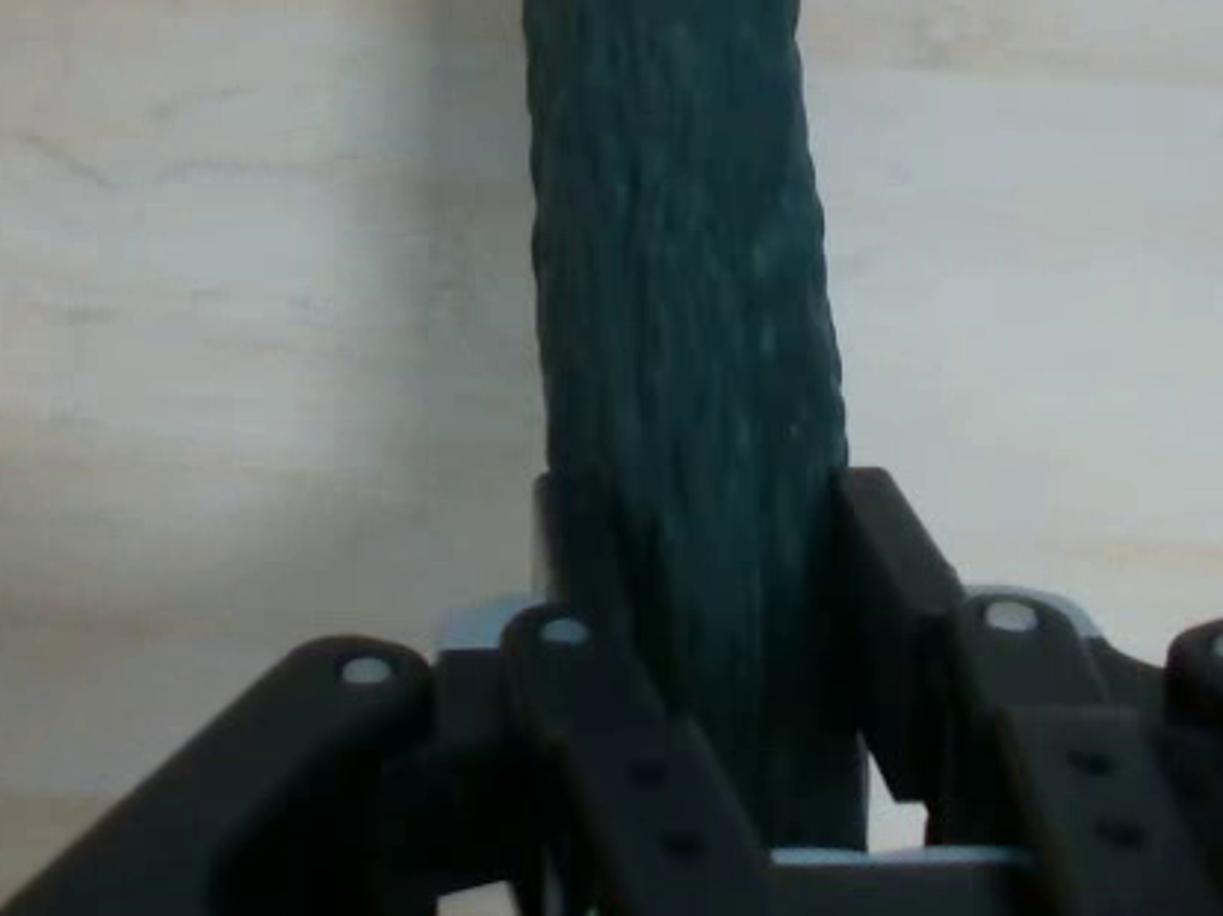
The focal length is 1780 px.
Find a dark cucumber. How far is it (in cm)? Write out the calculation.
Location: (686, 341)
Edge pixels: (537, 264), (823, 244)
Apparent size = √((823 - 537)² + (264 - 244)²) = 287 px
Physical size ≈ 3.2 cm
Depth = focal length × physical size / apparent size = 1780 × 3.2 / 287 = 19.8 cm
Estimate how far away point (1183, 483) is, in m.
0.269
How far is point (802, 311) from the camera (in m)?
0.193
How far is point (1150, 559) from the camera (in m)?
0.267
